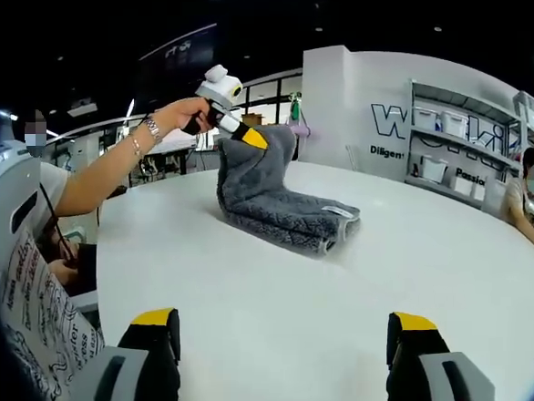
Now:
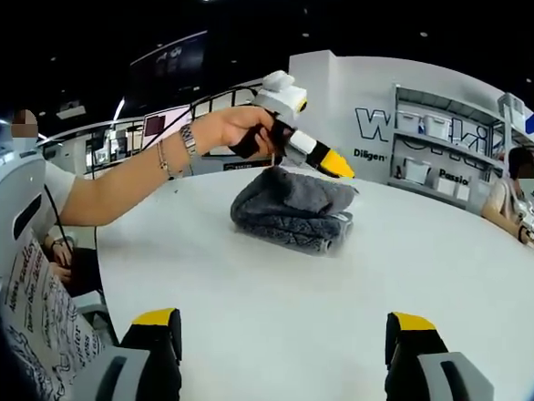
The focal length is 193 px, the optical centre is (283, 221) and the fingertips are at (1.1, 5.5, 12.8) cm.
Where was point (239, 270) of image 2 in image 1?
[235, 267]
